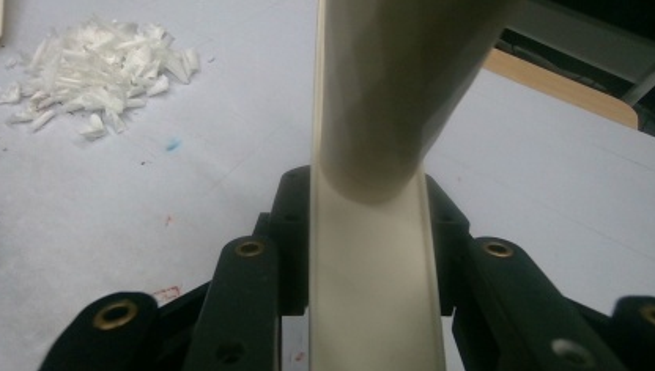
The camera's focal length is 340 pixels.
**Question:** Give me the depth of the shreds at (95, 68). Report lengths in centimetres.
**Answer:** It's 26cm away.

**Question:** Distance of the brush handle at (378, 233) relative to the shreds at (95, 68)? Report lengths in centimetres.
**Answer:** Looks like 28cm.

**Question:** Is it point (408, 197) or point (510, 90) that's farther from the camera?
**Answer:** Point (510, 90) sits farther back.

